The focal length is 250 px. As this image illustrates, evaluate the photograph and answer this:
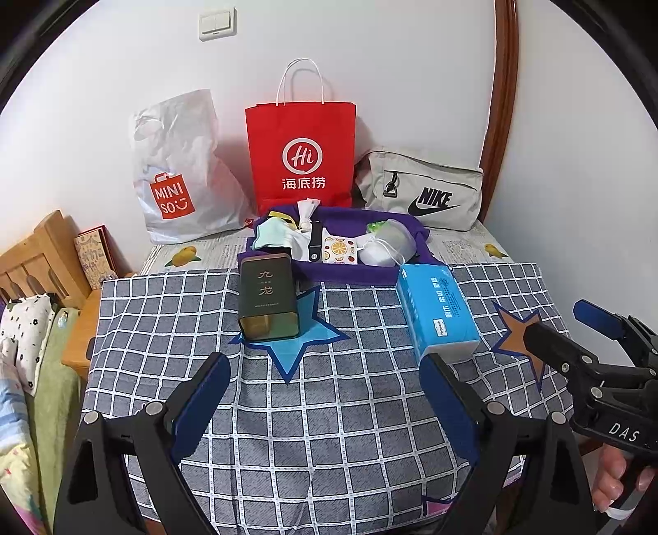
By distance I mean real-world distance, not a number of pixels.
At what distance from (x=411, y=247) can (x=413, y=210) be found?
0.437 feet

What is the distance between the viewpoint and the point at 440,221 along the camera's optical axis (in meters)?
0.57

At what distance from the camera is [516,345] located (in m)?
0.33

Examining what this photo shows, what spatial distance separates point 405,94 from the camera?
0.50 meters

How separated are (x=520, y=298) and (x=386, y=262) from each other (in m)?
0.31

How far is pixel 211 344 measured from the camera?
1.116 feet

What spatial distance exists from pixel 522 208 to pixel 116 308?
42.08 inches

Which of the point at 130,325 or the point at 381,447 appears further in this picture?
the point at 130,325

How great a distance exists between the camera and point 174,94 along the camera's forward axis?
404 mm

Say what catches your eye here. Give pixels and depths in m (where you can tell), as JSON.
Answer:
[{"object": "purple cloth", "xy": [350, 272], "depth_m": 0.421}, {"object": "wooden headboard", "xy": [37, 259]}, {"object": "grey Nike pouch", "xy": [424, 189], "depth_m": 0.534}, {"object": "white Miniso bag", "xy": [177, 177], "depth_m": 0.387}, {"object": "red paper bag", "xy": [302, 152], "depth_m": 0.482}, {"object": "dark green tin", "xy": [268, 297], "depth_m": 0.330}]

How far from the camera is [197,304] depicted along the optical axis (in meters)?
0.39

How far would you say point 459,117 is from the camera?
1.818 feet

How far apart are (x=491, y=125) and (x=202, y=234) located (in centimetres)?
89.7

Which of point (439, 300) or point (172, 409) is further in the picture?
point (439, 300)

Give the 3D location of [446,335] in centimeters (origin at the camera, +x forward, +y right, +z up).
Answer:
(29.6, 15.8, -6.4)

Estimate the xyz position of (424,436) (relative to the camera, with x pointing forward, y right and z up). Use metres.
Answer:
(0.255, 0.123, -0.185)

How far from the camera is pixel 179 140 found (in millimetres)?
348

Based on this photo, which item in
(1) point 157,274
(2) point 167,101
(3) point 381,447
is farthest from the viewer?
(1) point 157,274
